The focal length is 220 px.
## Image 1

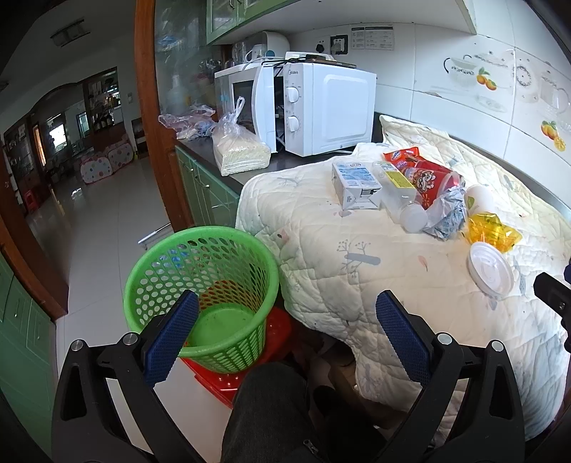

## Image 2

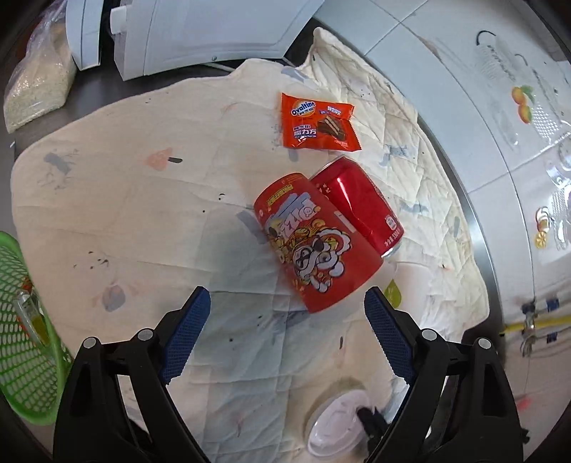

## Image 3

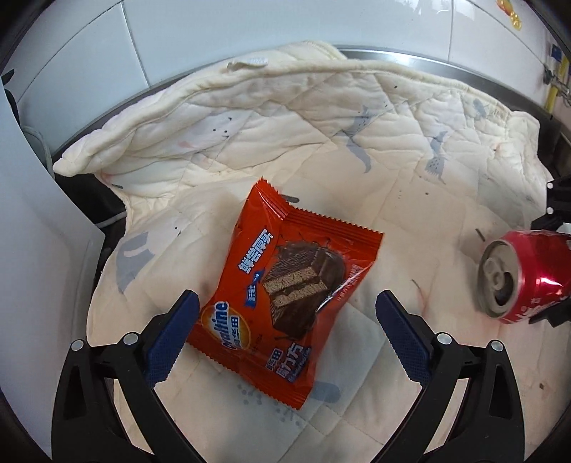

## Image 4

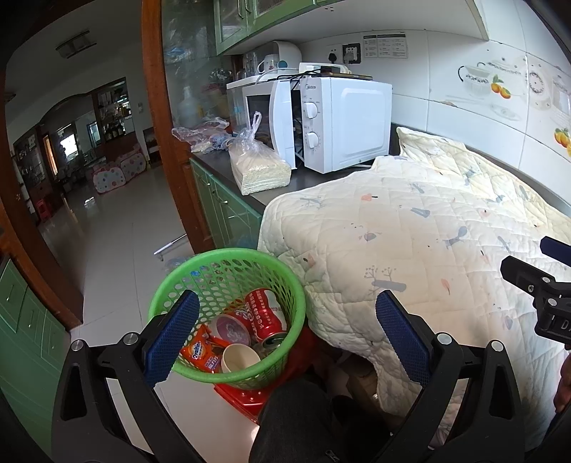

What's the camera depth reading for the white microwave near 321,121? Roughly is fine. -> around 44 centimetres
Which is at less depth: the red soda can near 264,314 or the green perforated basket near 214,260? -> the red soda can
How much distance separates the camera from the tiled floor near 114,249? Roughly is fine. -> around 156 centimetres
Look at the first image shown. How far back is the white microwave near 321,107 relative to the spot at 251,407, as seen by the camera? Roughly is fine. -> around 24 centimetres
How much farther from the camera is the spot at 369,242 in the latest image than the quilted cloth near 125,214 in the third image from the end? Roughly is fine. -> 17 centimetres
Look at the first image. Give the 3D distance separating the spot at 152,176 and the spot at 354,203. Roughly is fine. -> around 292 centimetres
